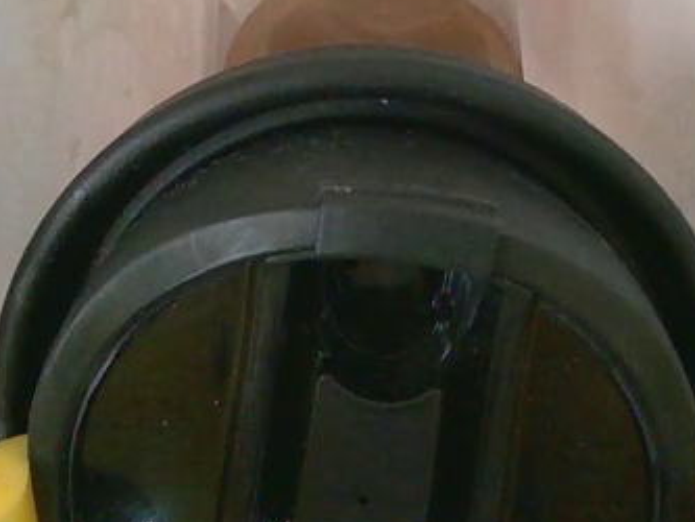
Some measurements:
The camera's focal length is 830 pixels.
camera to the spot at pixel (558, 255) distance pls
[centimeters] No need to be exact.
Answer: 7 centimeters
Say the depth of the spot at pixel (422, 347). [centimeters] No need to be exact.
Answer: 8 centimeters
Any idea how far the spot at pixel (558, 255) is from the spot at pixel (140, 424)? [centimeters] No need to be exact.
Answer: 4 centimeters
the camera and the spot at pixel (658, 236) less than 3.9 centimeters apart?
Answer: no
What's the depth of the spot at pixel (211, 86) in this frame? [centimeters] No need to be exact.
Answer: 9 centimeters
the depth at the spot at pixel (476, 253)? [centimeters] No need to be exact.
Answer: 7 centimeters
